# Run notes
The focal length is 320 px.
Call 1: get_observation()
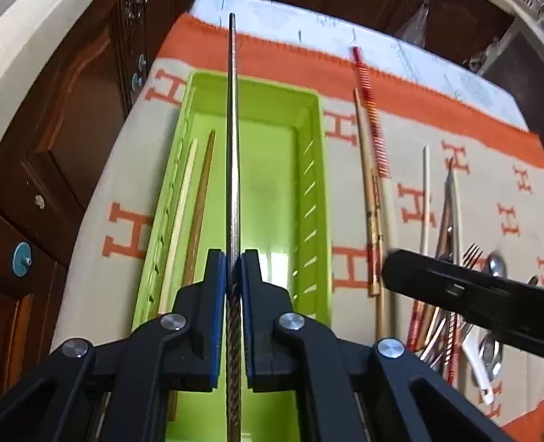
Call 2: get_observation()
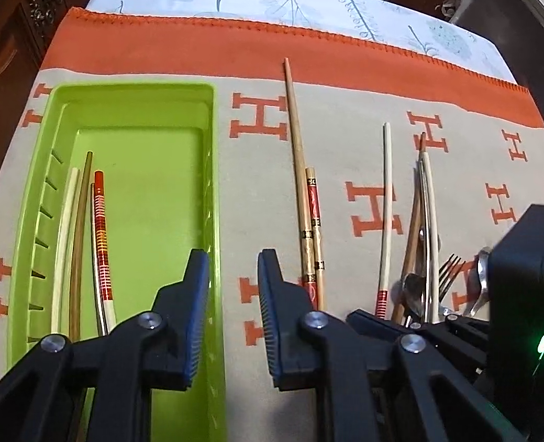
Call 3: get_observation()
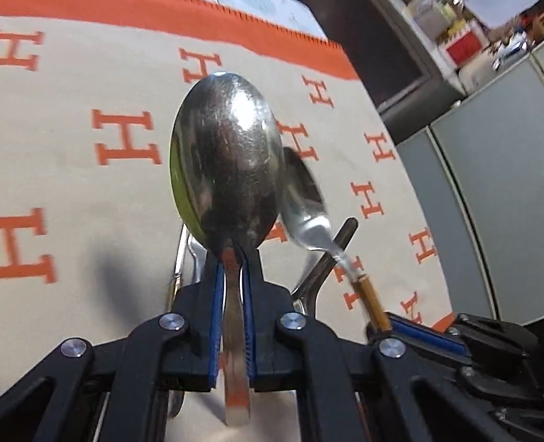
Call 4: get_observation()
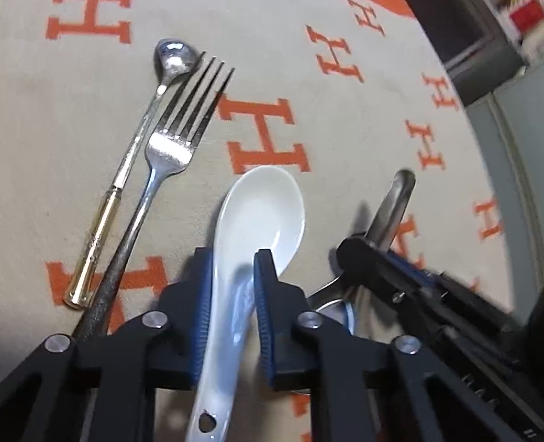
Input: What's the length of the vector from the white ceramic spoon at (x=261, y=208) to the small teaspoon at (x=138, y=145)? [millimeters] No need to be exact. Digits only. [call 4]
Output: 59
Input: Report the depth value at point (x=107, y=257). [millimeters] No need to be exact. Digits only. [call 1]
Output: 212
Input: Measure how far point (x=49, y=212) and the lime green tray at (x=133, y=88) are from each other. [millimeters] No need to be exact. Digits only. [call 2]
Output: 101
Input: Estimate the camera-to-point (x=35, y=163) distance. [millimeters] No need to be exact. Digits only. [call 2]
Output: 154
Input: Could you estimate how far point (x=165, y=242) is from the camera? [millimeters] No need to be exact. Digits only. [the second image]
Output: 201
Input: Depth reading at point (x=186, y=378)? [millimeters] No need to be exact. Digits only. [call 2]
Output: 74
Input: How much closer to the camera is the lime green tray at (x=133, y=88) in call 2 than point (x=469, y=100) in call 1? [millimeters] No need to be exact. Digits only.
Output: 262
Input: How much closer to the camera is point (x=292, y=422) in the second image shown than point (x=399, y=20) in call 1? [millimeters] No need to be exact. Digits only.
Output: 635
